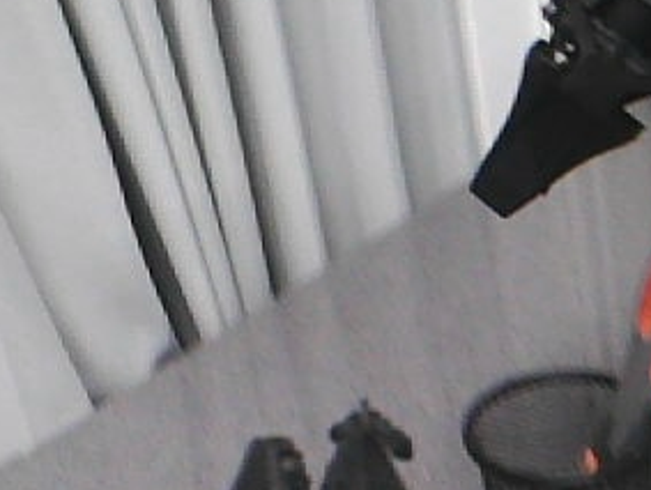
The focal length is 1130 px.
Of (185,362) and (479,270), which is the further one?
(479,270)

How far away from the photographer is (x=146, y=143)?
2.720ft

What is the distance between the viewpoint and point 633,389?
50.0 centimetres

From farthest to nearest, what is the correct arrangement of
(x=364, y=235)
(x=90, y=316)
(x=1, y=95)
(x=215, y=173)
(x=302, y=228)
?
(x=364, y=235)
(x=302, y=228)
(x=215, y=173)
(x=90, y=316)
(x=1, y=95)

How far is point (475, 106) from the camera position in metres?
1.127

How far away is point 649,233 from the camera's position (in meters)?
0.915

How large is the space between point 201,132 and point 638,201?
1.258 feet

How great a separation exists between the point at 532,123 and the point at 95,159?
1.422 feet

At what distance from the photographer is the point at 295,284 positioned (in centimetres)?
98.3

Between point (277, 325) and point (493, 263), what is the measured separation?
7.22 inches

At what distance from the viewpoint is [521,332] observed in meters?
0.801

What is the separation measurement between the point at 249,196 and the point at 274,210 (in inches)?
1.37

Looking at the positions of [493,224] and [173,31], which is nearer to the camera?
[173,31]

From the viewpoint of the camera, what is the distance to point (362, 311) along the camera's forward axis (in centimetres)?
87.2

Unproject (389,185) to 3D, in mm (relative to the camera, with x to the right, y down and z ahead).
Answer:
(60, -55, 1045)

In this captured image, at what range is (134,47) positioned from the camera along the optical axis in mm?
807

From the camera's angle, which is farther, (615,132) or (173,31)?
(173,31)

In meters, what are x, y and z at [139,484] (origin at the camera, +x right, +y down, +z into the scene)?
(-0.114, 0.147, 0.703)

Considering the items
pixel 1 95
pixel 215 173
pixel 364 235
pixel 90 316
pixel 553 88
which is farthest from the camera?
pixel 364 235

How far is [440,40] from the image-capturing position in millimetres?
1080

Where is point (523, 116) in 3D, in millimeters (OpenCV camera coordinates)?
(80, -52, 457)

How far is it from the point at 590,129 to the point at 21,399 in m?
0.453

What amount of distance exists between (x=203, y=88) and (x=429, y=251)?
236 mm
